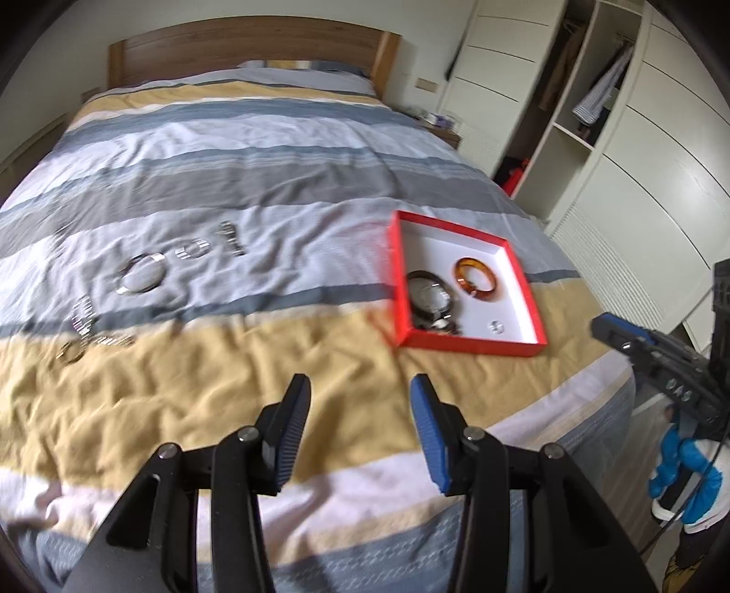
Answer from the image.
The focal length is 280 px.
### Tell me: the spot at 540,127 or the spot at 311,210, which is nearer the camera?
The spot at 311,210.

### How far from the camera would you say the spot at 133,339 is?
Around 21.6cm.

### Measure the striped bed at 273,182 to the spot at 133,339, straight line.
Around 34.4cm.

